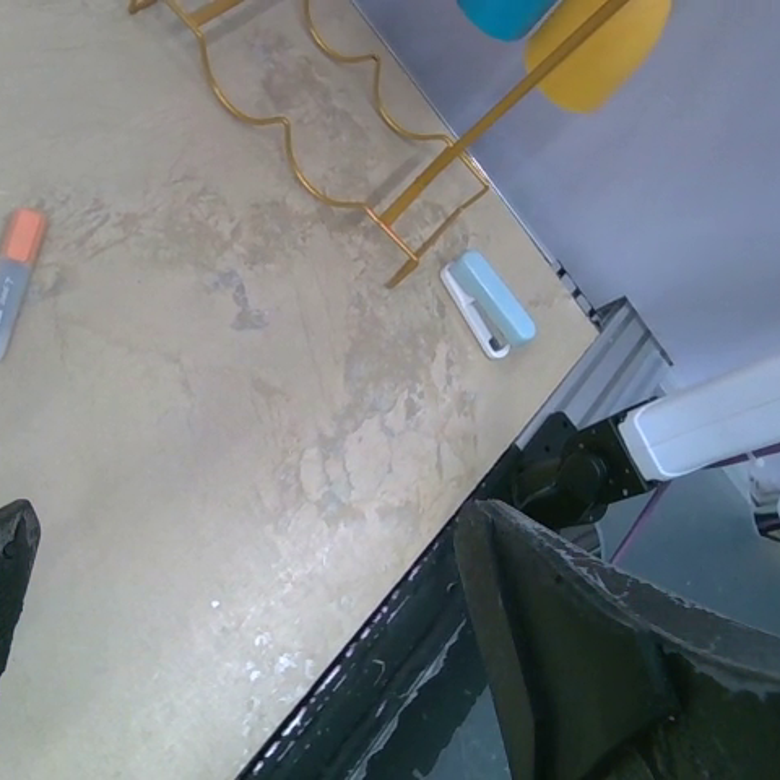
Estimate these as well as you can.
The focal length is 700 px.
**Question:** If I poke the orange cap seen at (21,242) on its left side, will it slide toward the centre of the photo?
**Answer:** yes

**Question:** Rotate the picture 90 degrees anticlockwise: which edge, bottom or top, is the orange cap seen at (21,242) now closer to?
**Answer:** bottom

